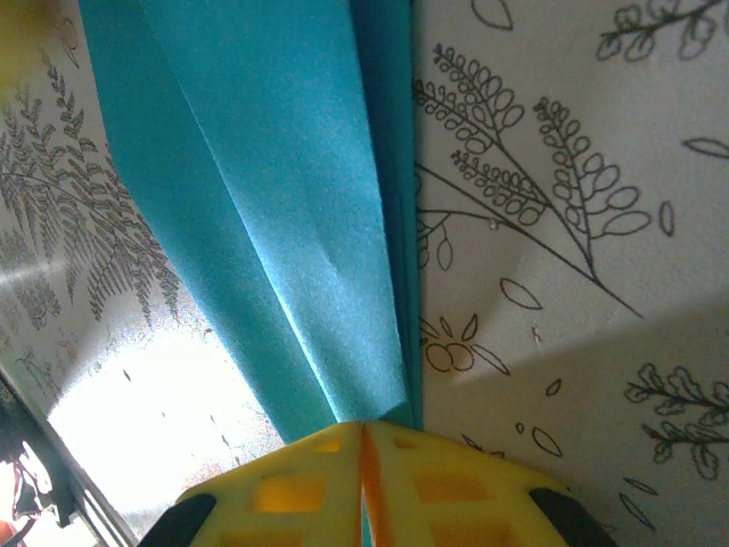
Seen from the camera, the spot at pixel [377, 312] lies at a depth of 7.7 cm.
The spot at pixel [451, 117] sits 6.1 cm from the camera.
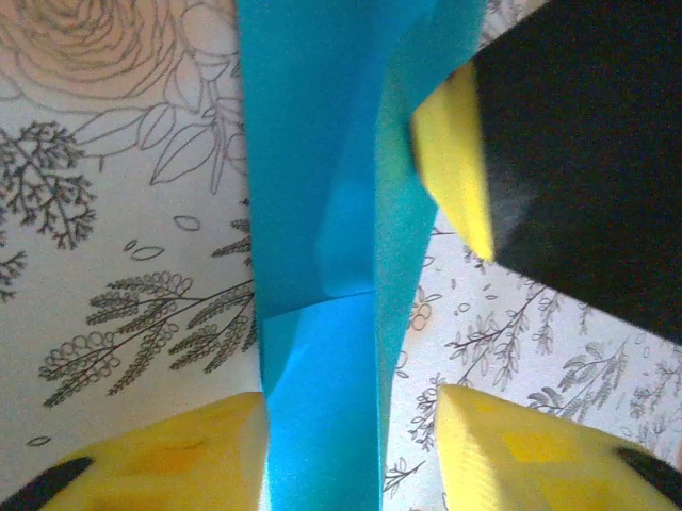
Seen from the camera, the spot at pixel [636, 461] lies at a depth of 6.0 cm.
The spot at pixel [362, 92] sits 10.8 cm from the camera.
